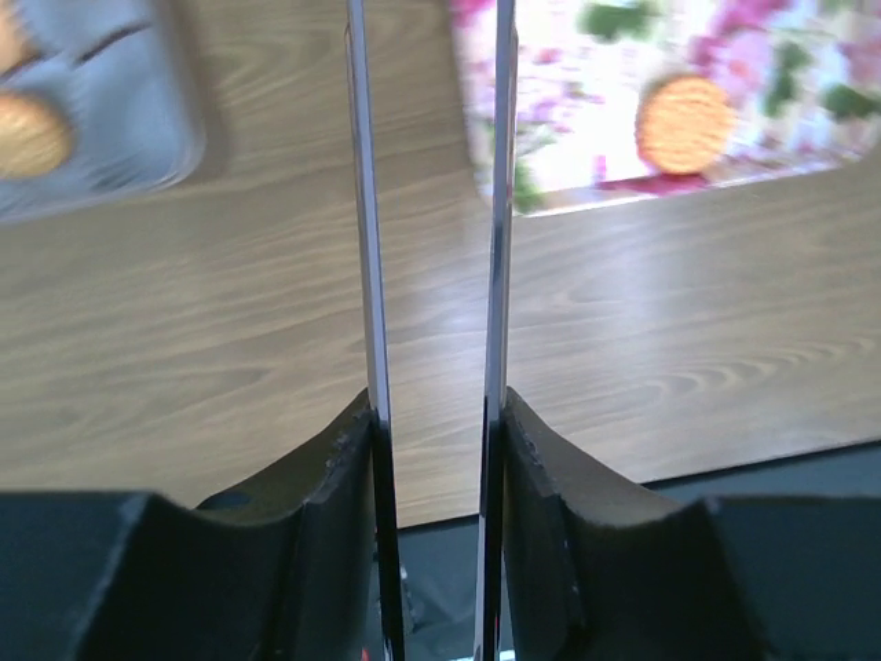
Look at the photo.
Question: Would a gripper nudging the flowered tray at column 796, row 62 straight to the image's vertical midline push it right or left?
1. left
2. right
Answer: 1

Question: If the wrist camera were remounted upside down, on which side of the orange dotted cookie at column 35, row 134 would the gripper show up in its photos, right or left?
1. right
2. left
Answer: 2

